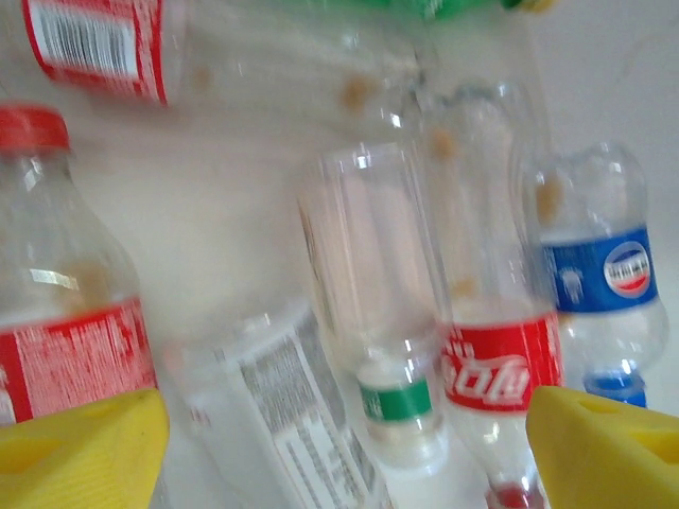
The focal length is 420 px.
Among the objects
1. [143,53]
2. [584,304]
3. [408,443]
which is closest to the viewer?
[143,53]

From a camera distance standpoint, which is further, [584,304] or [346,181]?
[584,304]

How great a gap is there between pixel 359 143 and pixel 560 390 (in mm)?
177

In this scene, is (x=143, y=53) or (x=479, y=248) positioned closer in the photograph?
(x=143, y=53)

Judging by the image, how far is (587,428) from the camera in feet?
0.239

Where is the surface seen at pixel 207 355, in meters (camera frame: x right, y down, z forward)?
(-0.050, 0.039, 0.158)

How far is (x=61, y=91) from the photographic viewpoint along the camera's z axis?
197 mm

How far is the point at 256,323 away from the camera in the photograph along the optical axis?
0.532ft

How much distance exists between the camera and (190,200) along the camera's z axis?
21.4 centimetres

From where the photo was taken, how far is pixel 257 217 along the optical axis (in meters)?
0.222

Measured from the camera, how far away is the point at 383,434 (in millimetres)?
211

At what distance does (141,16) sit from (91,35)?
0.020 meters

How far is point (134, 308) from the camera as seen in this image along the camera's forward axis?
175 mm

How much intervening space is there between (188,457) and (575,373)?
0.231 meters

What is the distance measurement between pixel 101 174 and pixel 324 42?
0.135 metres

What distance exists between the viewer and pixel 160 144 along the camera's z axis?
20.9 cm

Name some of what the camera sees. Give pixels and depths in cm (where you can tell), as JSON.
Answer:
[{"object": "red-labelled bottle", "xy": [499, 366], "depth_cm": 20.6}, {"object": "green band", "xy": [397, 402]}, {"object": "white-labelled bottle", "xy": [286, 414], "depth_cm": 16.5}]

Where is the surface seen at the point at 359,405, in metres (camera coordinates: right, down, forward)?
(0.011, 0.087, 0.239)
